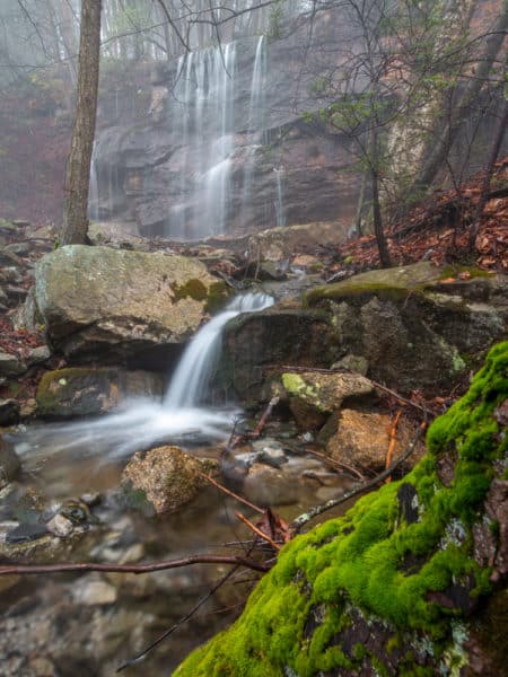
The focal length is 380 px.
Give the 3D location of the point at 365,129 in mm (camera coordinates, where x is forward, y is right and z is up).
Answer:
(5531, 1626, 3063)

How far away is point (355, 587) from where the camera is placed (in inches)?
33.6

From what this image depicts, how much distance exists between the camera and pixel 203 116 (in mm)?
18125

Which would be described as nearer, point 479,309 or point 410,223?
point 479,309

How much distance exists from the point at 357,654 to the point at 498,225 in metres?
5.68

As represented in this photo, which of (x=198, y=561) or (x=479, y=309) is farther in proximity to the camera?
(x=479, y=309)

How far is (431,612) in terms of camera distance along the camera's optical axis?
2.28 ft

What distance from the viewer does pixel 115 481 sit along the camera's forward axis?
3729 mm

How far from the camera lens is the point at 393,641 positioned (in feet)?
2.45

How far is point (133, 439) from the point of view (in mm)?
4793

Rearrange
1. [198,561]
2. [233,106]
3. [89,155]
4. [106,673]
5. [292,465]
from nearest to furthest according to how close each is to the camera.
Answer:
[198,561], [106,673], [292,465], [89,155], [233,106]

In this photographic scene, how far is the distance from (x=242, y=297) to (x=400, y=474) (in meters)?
4.77

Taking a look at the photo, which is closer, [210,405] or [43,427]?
[43,427]

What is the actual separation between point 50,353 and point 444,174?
8.56 metres

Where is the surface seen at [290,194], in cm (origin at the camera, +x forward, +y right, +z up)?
(1427, 138, 543)

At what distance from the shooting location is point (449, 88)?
510cm

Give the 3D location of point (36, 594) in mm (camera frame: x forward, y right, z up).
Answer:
(2387, -1371, -1614)

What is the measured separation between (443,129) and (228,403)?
6.94m

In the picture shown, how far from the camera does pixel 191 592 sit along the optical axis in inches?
93.4

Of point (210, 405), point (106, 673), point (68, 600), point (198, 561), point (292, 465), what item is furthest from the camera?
point (210, 405)

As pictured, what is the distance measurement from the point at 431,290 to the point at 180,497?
3.43 m

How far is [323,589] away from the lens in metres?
0.94

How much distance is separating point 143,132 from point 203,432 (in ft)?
63.6
